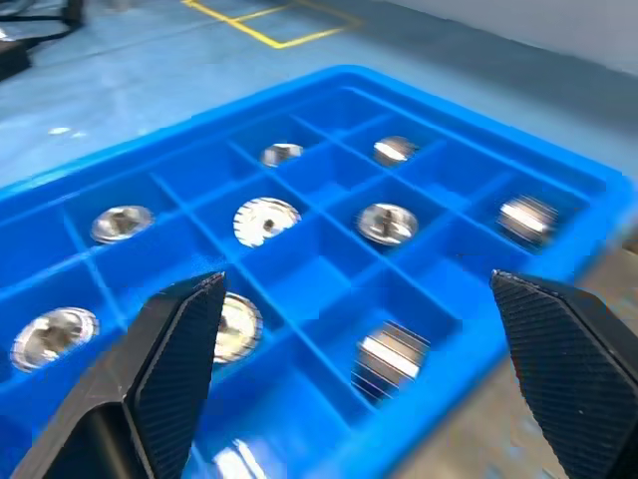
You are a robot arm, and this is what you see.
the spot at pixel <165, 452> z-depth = 0.067 meters
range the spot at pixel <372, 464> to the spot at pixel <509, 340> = 0.056 meters
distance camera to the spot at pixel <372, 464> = 0.116 meters
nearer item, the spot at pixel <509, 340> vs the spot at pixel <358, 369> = the spot at pixel <509, 340>
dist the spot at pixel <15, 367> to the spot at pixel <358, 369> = 0.171 meters
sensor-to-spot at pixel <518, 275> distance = 0.094 meters
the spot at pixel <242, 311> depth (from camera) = 0.201 meters
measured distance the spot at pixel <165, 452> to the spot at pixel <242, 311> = 0.134 meters
